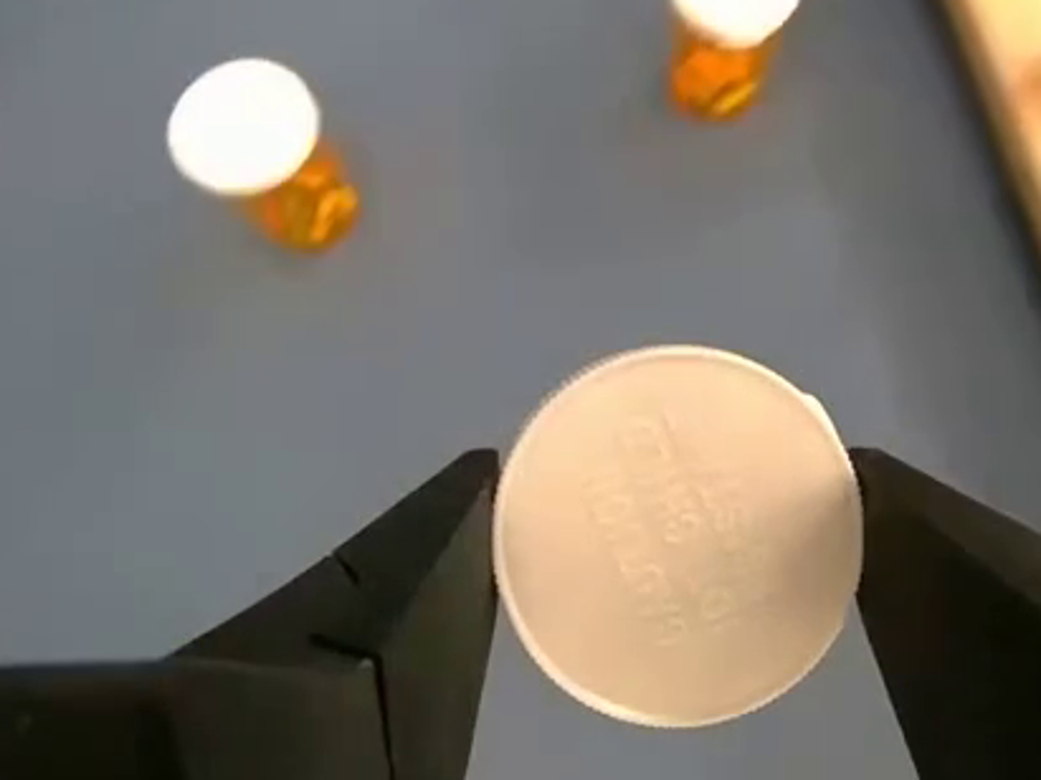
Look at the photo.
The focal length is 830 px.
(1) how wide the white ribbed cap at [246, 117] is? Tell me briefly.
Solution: 0.047 m wide.
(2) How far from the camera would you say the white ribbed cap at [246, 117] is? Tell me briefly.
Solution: Estimated at 0.263 m.
